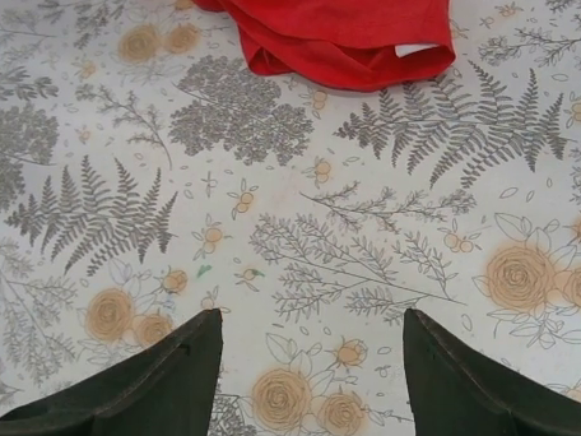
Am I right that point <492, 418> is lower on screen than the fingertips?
yes
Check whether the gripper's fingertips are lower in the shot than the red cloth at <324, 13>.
yes
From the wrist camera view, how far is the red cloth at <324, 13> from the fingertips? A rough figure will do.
0.29 meters
